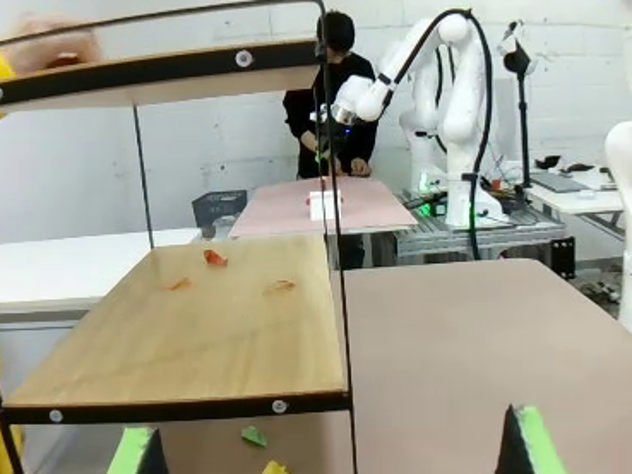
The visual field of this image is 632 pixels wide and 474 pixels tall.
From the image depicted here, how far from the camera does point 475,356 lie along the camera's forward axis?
0.706 meters

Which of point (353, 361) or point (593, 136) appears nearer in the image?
point (353, 361)

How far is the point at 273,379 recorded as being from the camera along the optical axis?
1.098 ft

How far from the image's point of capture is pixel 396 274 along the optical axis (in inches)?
42.25

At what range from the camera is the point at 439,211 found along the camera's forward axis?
225.5 centimetres

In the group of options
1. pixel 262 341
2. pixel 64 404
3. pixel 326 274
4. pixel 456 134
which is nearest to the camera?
pixel 64 404

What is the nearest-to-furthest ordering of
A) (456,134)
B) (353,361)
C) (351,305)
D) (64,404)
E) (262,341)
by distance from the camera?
(64,404) < (262,341) < (353,361) < (351,305) < (456,134)

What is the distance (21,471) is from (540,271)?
89.6cm

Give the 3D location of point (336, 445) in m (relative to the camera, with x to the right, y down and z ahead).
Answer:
(0.020, 0.193, 0.549)

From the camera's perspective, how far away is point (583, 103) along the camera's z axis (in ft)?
11.721

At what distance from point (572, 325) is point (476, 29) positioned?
139.1 cm

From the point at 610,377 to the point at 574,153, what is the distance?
3336mm

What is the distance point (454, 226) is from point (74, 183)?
5.637ft

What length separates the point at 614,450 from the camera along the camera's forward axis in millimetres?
478

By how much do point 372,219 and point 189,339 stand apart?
1.650 m

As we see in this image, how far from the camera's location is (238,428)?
59.5cm

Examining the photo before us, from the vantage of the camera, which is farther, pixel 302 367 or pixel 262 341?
pixel 262 341

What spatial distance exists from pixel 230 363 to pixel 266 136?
129.61 inches

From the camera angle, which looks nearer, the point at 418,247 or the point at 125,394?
the point at 125,394

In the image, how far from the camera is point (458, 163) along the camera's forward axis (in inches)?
80.53

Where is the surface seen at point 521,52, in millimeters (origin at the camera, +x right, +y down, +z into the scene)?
(806, -730, 2269)

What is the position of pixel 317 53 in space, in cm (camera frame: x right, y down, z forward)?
(0.1, -8.5, 27.9)

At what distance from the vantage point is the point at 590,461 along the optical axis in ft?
1.545
